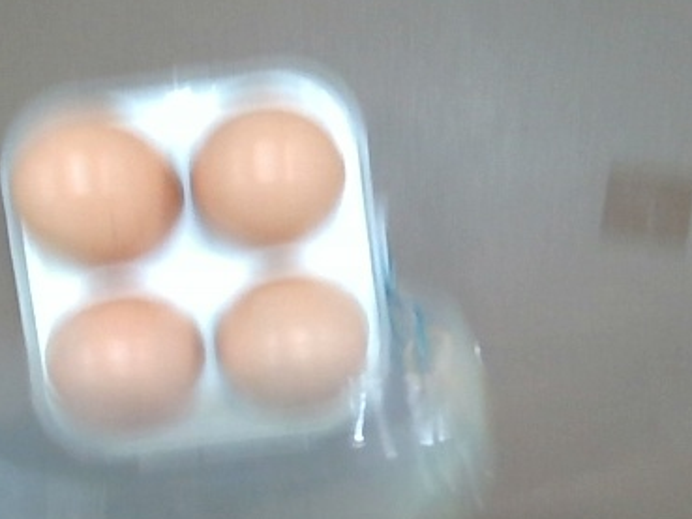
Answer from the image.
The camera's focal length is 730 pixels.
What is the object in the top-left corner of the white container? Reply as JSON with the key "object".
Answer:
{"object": "brown egg"}
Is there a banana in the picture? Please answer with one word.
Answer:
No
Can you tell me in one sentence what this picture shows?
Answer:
A slightly blurry view from above shows brown eggs in a white tray on a grey surface, with a crumpled clear plastic item beside it.
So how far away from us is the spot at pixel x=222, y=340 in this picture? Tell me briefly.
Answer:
Somewhere near 0.191 meters.
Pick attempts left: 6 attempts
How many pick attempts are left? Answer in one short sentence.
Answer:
There are 6 attempts left.
